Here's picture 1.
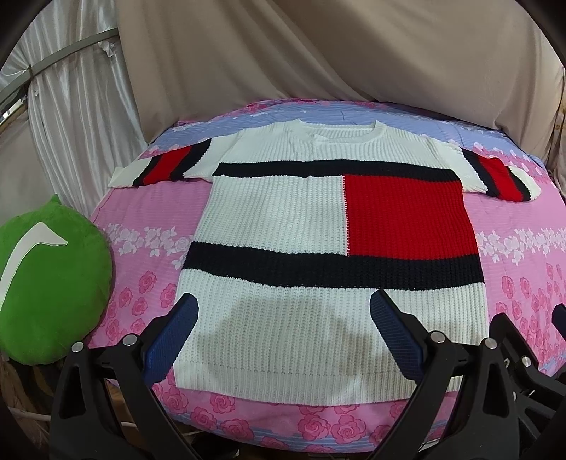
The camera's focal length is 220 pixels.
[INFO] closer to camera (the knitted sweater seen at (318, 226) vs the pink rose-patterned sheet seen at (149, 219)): the knitted sweater
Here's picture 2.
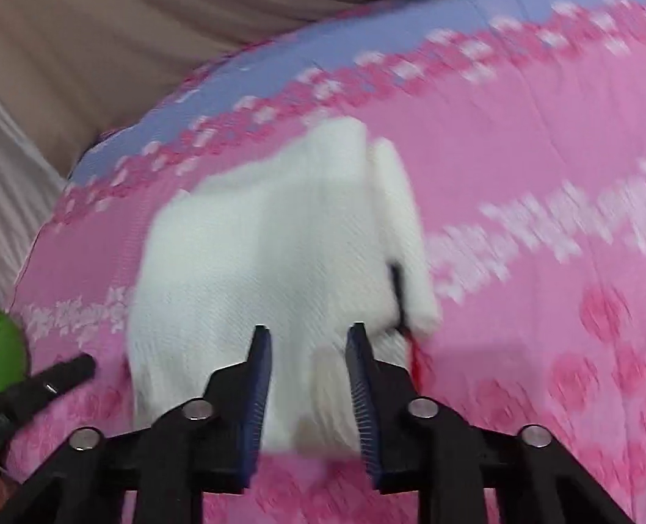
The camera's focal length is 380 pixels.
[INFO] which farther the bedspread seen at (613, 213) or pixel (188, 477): the bedspread seen at (613, 213)
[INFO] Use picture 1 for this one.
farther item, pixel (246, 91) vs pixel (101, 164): pixel (246, 91)
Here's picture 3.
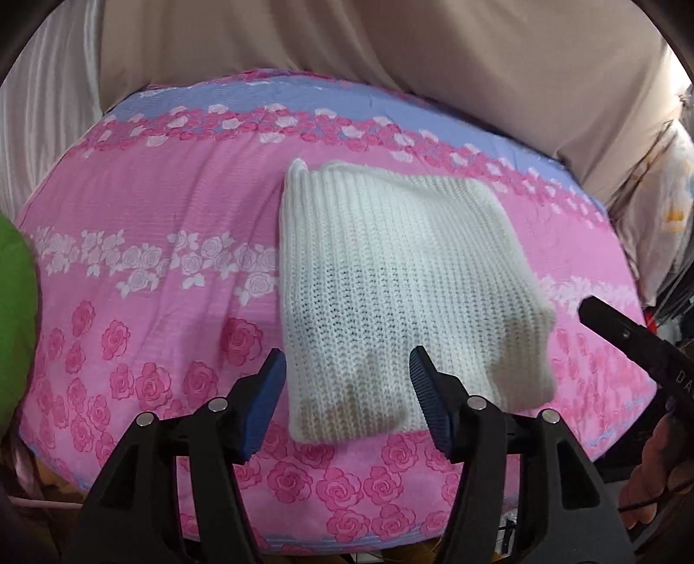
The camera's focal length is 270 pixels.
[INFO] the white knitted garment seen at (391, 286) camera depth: 159 mm
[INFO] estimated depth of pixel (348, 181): 192 mm
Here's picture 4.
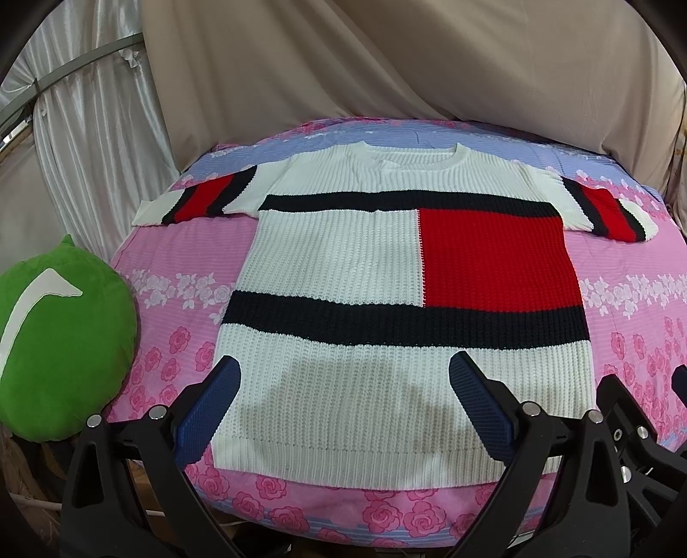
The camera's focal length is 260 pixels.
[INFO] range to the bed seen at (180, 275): 343 mm
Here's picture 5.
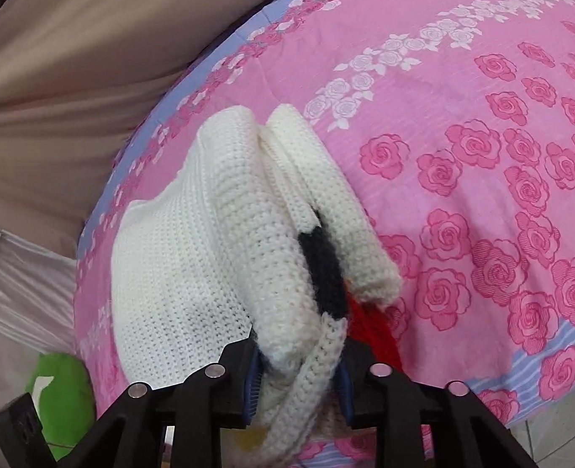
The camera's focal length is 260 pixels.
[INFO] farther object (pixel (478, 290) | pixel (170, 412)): pixel (478, 290)
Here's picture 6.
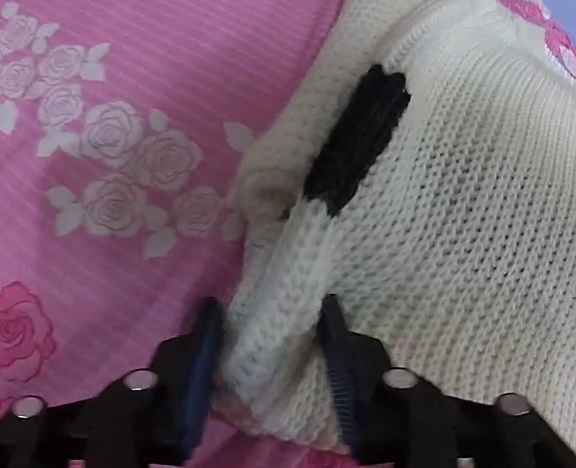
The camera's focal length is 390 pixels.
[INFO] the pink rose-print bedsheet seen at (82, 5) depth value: 146 mm
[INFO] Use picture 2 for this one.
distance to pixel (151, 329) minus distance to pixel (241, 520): 48 mm
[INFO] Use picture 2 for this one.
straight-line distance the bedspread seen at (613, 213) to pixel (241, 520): 337 mm
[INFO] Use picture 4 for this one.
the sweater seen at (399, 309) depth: 258 mm
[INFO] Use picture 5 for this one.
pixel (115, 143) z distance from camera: 667 mm
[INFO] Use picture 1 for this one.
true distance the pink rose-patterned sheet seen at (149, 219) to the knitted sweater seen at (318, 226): 309 mm
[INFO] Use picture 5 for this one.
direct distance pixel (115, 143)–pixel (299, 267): 847 mm
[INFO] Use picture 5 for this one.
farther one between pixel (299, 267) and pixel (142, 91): pixel (142, 91)
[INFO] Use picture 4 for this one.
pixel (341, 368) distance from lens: 230 mm
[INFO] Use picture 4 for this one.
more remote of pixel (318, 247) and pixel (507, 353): pixel (318, 247)
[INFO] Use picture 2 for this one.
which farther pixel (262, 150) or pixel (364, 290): pixel (262, 150)
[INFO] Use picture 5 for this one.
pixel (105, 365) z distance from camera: 340 mm
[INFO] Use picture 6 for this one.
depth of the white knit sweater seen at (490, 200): 138 mm
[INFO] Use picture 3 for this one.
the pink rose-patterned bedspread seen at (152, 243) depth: 198 mm
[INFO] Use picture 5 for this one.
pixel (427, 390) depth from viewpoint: 64 mm
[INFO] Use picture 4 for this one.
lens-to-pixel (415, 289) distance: 269 mm
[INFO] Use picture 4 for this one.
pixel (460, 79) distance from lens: 421 mm
